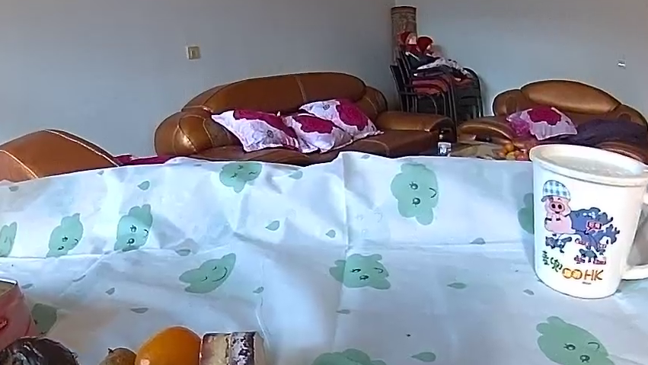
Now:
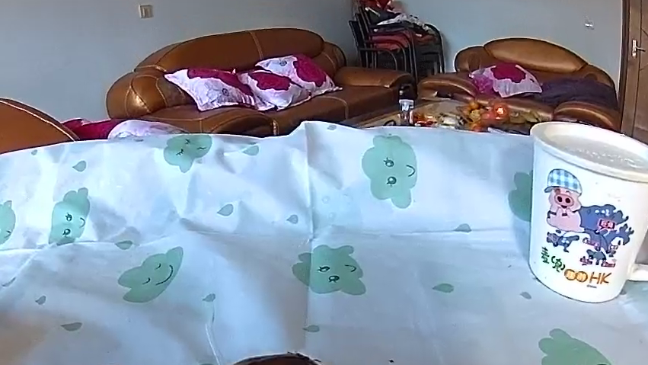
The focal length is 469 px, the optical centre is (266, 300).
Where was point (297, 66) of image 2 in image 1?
[339, 110]
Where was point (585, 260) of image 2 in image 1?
[578, 258]
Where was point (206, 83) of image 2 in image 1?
[252, 124]
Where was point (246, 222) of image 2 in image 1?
[290, 235]
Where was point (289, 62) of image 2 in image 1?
[332, 105]
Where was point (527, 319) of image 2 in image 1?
[528, 309]
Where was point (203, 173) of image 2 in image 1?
[254, 193]
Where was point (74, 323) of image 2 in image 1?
[141, 308]
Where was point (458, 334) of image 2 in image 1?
[466, 318]
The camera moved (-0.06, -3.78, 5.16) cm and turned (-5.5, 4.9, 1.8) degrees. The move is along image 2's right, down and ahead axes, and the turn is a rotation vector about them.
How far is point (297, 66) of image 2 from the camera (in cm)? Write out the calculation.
Same point in image 1: (339, 110)
Lens distortion: too large to triangulate
Depth ≈ 286.9 cm
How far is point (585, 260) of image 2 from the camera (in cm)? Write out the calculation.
Same point in image 1: (578, 258)
Lens distortion: too large to triangulate
Depth ≈ 23.6 cm
